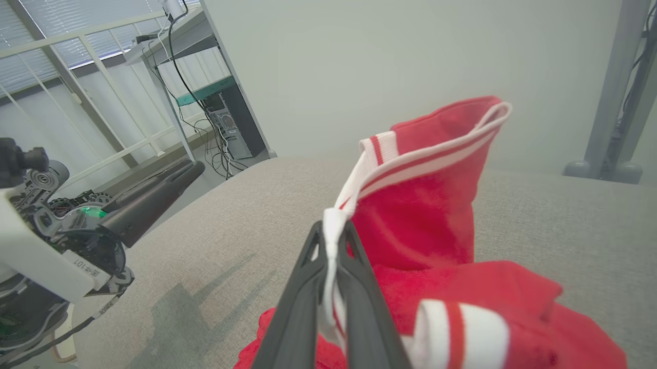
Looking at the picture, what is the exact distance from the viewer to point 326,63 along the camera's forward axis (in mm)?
692

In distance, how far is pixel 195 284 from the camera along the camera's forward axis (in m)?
0.327

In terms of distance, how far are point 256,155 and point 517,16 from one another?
151.8 centimetres

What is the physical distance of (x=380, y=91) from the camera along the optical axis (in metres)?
0.645

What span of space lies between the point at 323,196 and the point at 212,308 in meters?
0.221

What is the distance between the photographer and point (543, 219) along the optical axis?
243mm

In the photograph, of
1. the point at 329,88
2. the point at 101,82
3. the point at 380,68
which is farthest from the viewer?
the point at 101,82

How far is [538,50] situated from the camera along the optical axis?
42.9cm

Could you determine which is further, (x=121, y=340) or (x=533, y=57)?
(x=533, y=57)

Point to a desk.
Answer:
[175,38]

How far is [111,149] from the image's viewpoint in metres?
1.800

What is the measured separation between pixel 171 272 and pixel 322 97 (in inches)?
24.23

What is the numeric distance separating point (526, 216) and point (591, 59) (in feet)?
1.215

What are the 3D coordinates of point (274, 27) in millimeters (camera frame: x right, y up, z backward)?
(-154, 508, -720)

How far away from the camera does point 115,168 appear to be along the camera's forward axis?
1810mm

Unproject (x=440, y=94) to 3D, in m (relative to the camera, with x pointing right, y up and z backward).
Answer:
(0.252, 0.249, -0.565)

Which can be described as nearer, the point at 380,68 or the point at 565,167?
the point at 565,167

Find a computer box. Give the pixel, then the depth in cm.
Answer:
(225, 125), 152.3 cm

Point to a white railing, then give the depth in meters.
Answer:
(77,67), 1.580 meters

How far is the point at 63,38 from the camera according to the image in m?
1.507
